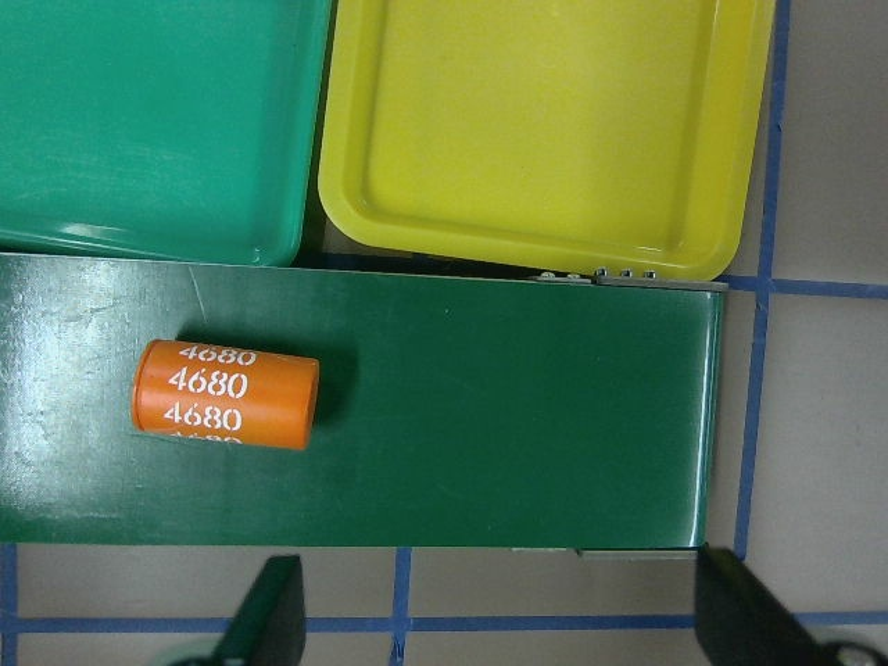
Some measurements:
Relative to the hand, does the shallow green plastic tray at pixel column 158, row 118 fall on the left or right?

left

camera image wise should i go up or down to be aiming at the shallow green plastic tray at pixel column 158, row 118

up

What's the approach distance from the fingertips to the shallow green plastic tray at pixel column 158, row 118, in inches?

9.7

